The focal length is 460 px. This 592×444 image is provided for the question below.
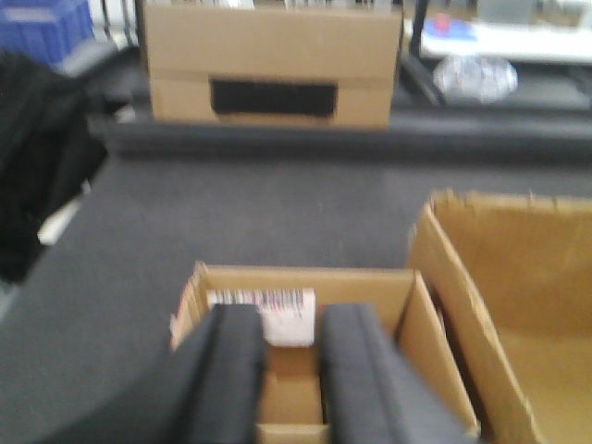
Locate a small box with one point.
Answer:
[415,314]

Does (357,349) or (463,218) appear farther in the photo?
(463,218)

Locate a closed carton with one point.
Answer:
(272, 55)

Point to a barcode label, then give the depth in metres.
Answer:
(277,309), 0.414 metres

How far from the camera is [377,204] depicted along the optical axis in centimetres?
80.9

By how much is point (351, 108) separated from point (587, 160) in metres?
0.521

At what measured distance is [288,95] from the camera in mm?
902

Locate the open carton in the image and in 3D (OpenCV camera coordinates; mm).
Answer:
[518, 277], at (266, 87, 526)

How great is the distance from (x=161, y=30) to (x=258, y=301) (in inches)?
23.85

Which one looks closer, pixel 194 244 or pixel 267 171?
pixel 194 244

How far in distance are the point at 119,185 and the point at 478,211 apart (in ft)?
1.993

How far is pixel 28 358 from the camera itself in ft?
1.673

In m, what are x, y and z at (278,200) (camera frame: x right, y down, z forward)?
(-0.013, -0.004, 0.805)

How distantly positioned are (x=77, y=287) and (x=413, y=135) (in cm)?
69.0

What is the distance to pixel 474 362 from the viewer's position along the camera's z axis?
0.382m

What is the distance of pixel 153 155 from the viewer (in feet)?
3.002

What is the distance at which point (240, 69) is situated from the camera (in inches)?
33.81

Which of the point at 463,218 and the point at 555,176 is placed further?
the point at 555,176

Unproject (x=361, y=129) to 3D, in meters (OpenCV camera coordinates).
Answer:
(0.154, -0.148, 0.932)

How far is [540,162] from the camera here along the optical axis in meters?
0.965

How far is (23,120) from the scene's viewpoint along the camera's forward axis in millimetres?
974
